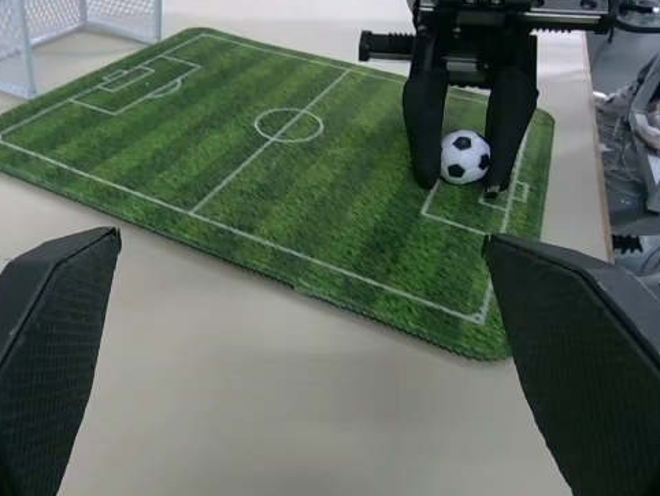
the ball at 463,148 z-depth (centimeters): 22.1
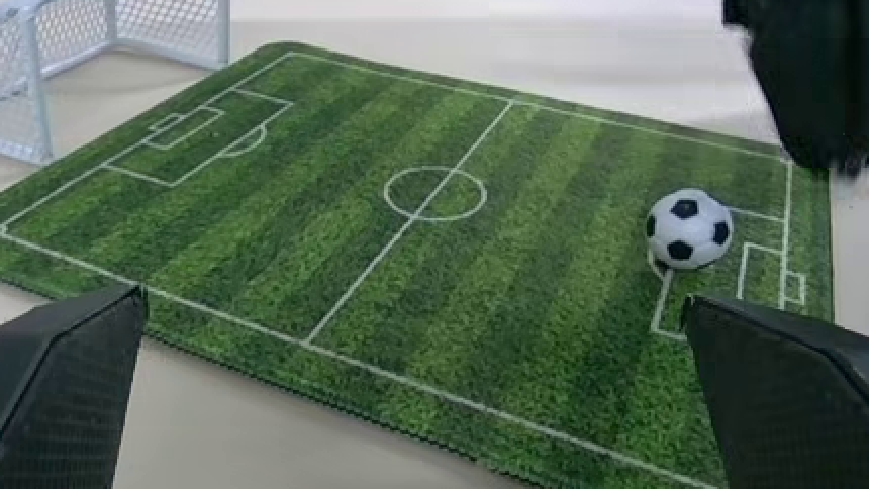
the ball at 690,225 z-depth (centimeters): 22.1
